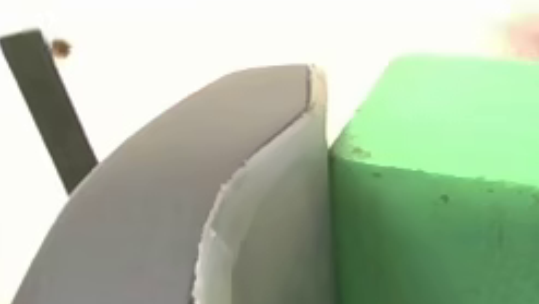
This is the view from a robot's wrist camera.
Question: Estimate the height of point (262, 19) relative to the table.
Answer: Its height is 0.0 cm.

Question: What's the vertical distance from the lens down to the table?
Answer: The camera is at 25.9 cm.

